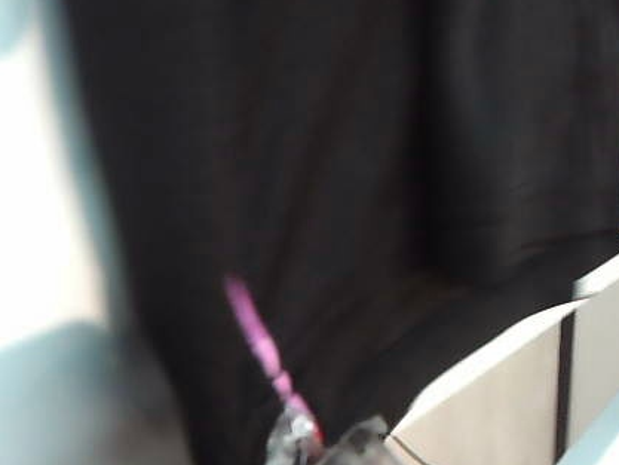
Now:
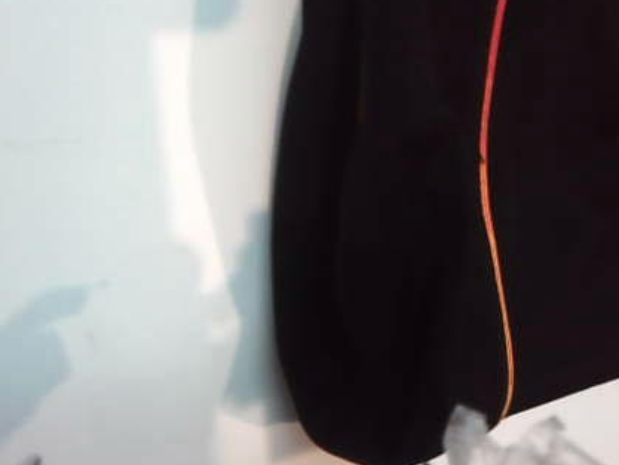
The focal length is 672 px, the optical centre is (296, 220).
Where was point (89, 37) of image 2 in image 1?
out of view
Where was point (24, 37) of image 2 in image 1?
out of view
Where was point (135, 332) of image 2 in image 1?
out of view
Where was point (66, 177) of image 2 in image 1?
out of view
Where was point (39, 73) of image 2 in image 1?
out of view
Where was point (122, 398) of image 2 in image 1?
out of view
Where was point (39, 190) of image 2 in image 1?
out of view
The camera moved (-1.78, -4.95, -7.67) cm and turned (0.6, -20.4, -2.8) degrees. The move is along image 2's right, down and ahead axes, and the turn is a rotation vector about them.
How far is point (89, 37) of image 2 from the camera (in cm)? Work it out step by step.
Match in image 1: out of view, so can't triangulate
Estimated depth ≈ 13.9 cm
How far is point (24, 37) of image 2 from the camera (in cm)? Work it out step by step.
Match in image 1: out of view, so can't triangulate
Estimated depth ≈ 13.3 cm
